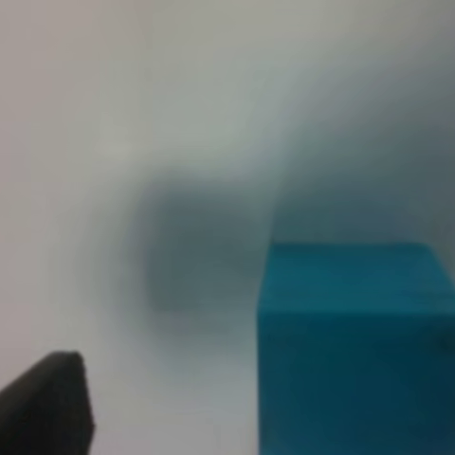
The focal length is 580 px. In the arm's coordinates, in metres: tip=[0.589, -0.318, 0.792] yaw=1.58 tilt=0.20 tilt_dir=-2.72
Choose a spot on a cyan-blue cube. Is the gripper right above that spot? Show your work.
Cyan-blue cube: at (363, 340)
Going straight down, the gripper lands at: (287, 372)
Gap right in the picture ≈ 0.014 m
Gap up in the picture ≈ 0.011 m
Picture right, in the arm's axes = (cos(yaw), sin(yaw)) = (cos(1.58), sin(1.58)) = (-0.009, 1.000)
Picture up, in the arm's axes = (-sin(yaw), cos(yaw)) = (-1.000, -0.009)
Move = gap right · picture right + gap up · picture up = 0.014 · (-0.009, 1.000) + 0.011 · (-1.000, -0.009) = (-0.011, 0.014) m
Goal = tip + move = (0.589, -0.318) + (-0.011, 0.014) = (0.578, -0.304) m
Distance to move = √((-0.011)² + 0.014²) = 0.018 m
Lined up (within 0.02 m)? 0.018 < 0.02, so yes
